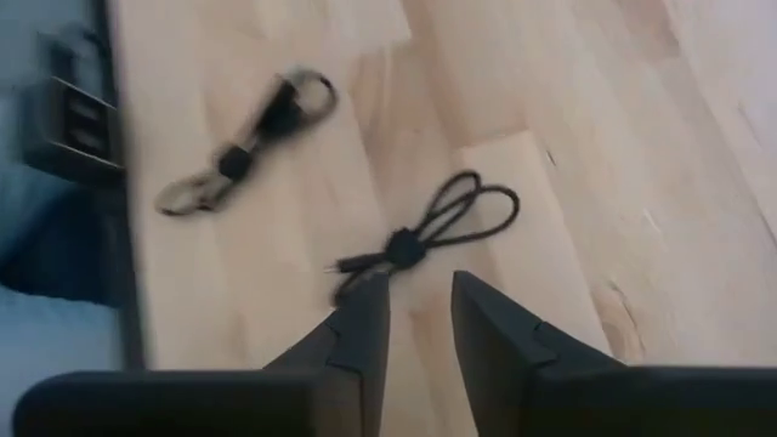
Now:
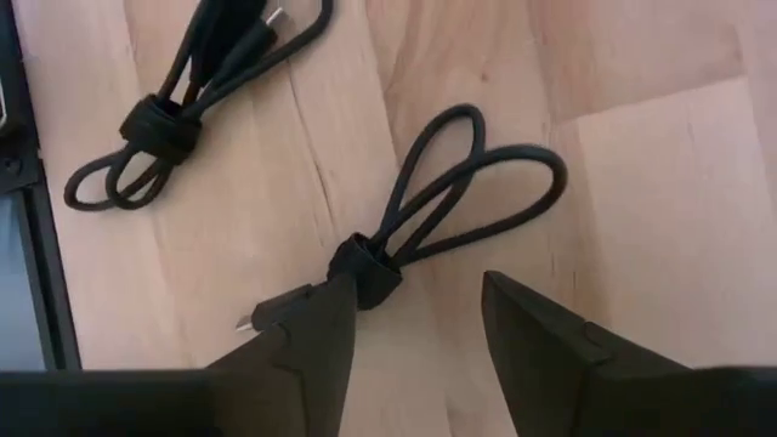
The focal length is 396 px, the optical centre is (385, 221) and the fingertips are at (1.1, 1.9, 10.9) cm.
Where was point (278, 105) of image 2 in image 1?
[303, 151]
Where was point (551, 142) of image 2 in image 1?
[452, 163]
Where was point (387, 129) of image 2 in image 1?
[368, 164]
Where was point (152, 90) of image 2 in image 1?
[226, 141]
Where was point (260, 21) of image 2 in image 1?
[294, 103]
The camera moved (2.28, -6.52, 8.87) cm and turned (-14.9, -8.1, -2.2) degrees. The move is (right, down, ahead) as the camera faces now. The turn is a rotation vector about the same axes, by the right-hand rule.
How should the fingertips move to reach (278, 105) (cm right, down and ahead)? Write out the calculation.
In image 1: (303, 151)
Lens distortion: small
Without the rotation = (303, 151) rotated by (14.9, 8.1, 2.2) degrees = (361, 37)
Shift in x = 361 − 278 = 83 px
Pixels from centre = 361 − 385 = -24 px
Depth = (focal length × move right − pixels from centre × move ahead) ÷ shift = (396 × 2.28 − (-24) × 8.87) ÷ 83 = (902.88 − (-212.88)) ÷ 83 = 1115.76 ÷ 83 = 13.4 cm
Right of the camera = (x − centre x) × depth ÷ focal length = (278 − 385) × 13.4 ÷ 396 = -3.6 cm
Down from the camera = (y − centre y) × depth ÷ focal length = (105 − 221) × 13.4 ÷ 396 = -3.9 cm
Offset = (right, down, depth) − fingertips = (-3.6, -3.9, 13.4) − (1.1, 1.9, 10.9) = (-4.7, -5.8, 2.5) cm
Between the fingers? no
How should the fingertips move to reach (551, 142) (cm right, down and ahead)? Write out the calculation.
In image 1: (452, 163)
Lens distortion: small
Without the rotation = (452, 163) rotated by (14.9, 8.1, 2.2) degrees = (524, 51)
Shift in y = 51 − 142 = -91 px
Pixels from centre = 51 − 221 = -170 px
Depth = (focal length × move down − pixels from centre × move ahead) ÷ shift = (396 × (-6.52) − (-170) × 8.87) ÷ (-91) = (-2581.92 − (-1507.9)) ÷ (-91) = -1074.02 ÷ (-91) = 11.8 cm
Right of the camera = (x − centre x) × depth ÷ focal length = (551 − 385) × 11.8 ÷ 396 = 4.9 cm
Down from the camera = (y − centre y) × depth ÷ focal length = (142 − 221) × 11.8 ÷ 396 = -2.4 cm
Offset = (right, down, depth) − fingertips = (4.9, -2.4, 11.8) − (1.1, 1.9, 10.9) = (3.8, -4.3, 0.9) cm
Between the fingers? no
